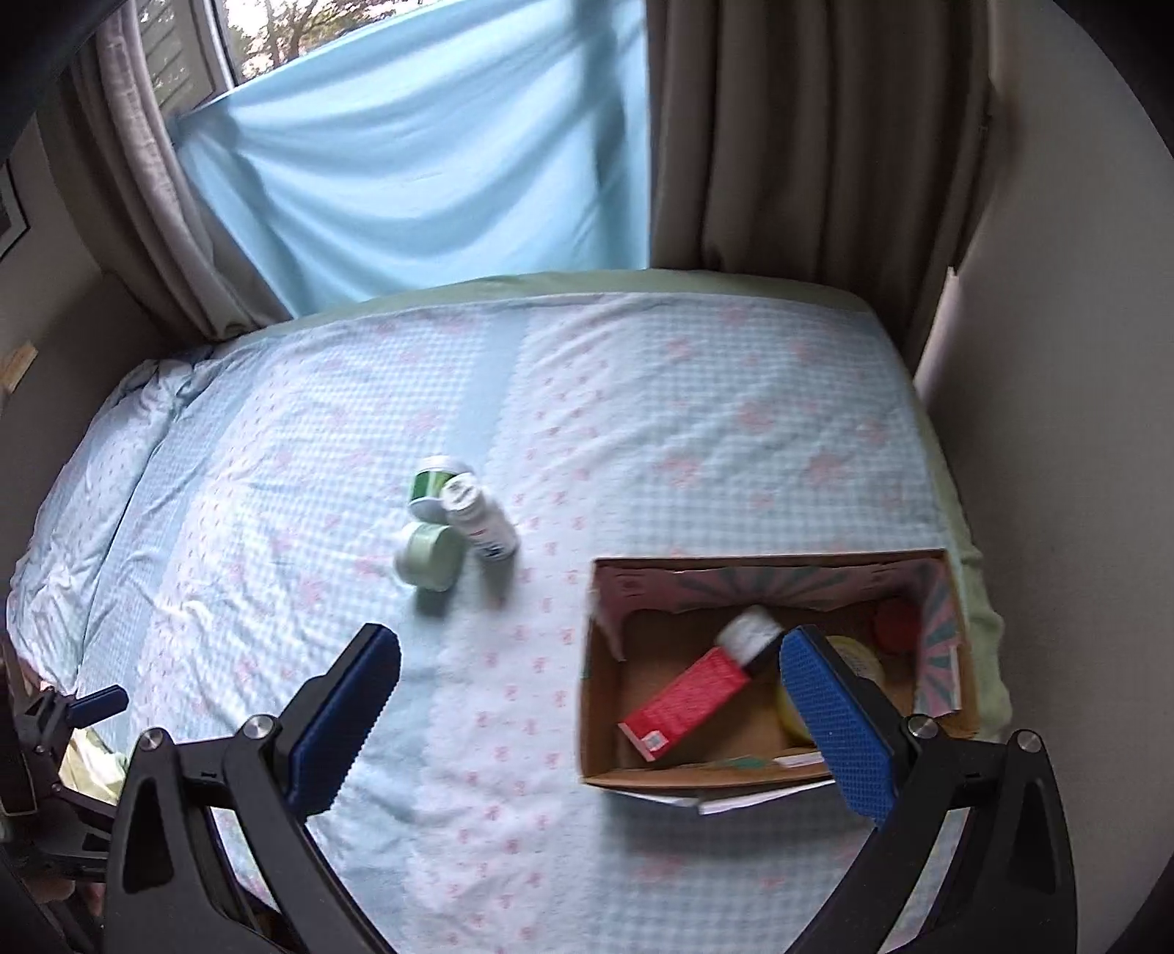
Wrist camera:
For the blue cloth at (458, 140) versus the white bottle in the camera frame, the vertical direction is up.
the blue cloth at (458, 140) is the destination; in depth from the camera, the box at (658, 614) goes farther
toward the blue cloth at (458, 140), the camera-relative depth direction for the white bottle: farther
